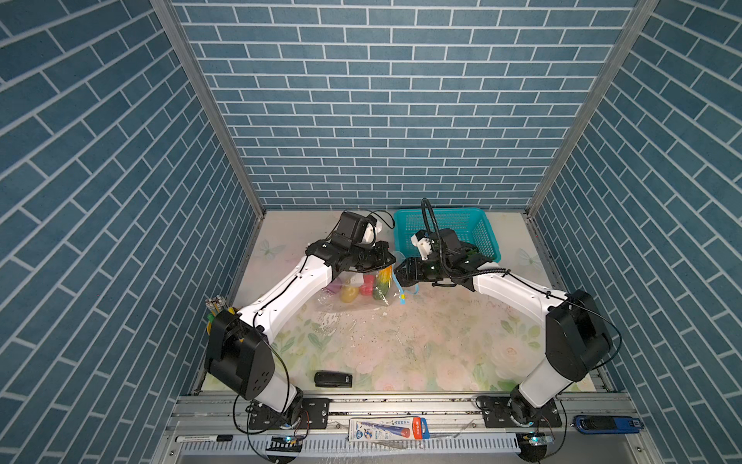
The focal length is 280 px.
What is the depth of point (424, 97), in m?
0.89
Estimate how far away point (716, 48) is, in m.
0.58
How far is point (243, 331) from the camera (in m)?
0.46
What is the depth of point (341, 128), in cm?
97.4
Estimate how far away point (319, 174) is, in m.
1.12
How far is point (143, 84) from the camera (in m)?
0.68
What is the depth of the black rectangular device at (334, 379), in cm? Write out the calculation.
Actual size ≈ 10.4 cm
Endpoints: (315, 379), (353, 379)
Size in pixels = 353 − 315 = 38 px
Depth = focal length × actual size ÷ size in pixels = 280 × 10.4 ÷ 38 = 76.6 cm
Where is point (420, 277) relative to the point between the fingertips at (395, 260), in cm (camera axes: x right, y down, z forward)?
6.8, 4.5, -3.1
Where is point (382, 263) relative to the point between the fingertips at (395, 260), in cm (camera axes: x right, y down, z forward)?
-3.5, 0.1, -10.5
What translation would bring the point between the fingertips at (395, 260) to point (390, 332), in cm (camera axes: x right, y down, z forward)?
-1.0, 23.5, 8.9
